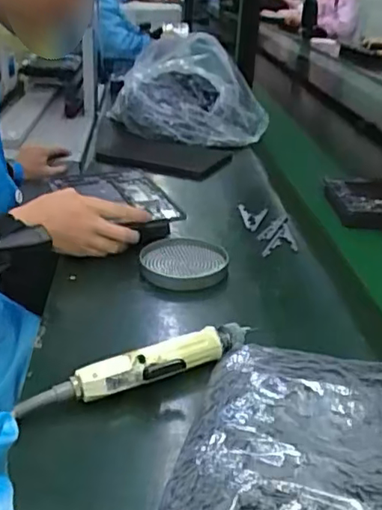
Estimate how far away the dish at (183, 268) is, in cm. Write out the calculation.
Opposite edges: (139, 264), (228, 264)
Real size ~ 11.7 cm
Size in pixels = 228 - 139 = 89 px
Focal length ~ 570 px
Depth = focal length * real size / size in pixels = 570 * 11.7 / 89 = 74.9 cm
